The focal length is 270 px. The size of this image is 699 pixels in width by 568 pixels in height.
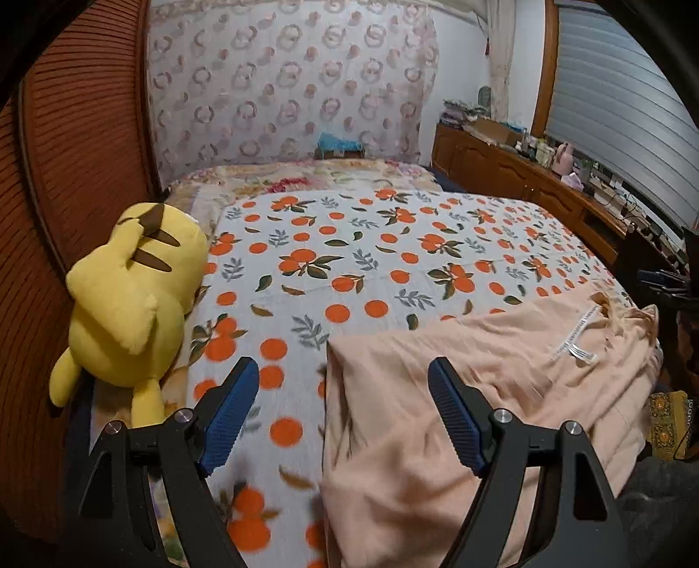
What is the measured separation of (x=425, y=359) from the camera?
0.17 metres

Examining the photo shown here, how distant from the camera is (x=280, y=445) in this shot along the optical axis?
14.4 cm

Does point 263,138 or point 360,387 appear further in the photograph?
point 263,138

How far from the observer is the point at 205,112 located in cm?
144.0

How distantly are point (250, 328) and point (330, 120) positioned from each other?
2.06 meters

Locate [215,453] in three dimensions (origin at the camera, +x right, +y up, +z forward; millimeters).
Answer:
(-39, -48, 65)

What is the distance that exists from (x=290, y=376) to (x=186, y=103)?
7.022 ft

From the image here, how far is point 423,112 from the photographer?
1822 mm

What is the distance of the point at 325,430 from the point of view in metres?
0.15

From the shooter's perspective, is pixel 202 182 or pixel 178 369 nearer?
pixel 178 369

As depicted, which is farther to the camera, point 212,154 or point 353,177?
point 212,154

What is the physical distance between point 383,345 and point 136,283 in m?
0.40

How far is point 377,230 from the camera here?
0.32 meters

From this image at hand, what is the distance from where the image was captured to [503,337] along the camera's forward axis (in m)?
0.21

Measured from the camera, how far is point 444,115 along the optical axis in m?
1.82

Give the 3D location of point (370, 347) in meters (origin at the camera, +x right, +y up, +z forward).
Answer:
(0.019, -0.035, 0.175)

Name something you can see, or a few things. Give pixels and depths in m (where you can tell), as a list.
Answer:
- floral quilt (305, 179): 1.148 m
- ring-patterned curtain (284, 88)

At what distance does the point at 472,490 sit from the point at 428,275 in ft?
0.68
